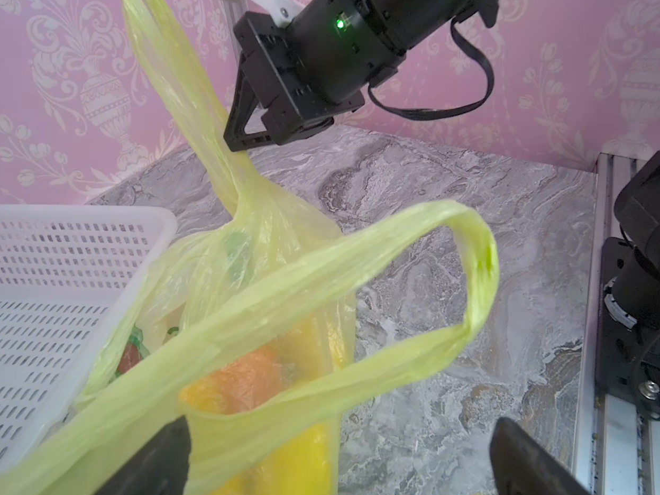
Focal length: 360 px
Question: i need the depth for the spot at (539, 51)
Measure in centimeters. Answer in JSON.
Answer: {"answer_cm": 52.9}

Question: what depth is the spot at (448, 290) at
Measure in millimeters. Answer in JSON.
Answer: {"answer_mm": 399}

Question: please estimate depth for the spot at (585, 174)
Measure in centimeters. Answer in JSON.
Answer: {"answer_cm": 52.6}

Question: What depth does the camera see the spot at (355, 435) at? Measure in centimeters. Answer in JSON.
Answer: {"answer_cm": 30.2}

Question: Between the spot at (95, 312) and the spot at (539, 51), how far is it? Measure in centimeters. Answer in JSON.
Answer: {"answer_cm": 69.7}

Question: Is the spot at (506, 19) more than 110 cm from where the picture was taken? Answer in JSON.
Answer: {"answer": false}

